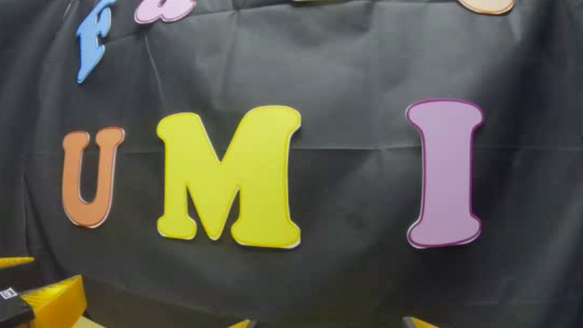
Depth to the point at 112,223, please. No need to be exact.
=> ~858 mm
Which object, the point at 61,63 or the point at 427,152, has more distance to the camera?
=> the point at 61,63
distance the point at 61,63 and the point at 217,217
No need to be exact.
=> ~932 mm
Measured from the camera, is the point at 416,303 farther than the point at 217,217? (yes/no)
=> no
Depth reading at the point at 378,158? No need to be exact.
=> ~678 mm
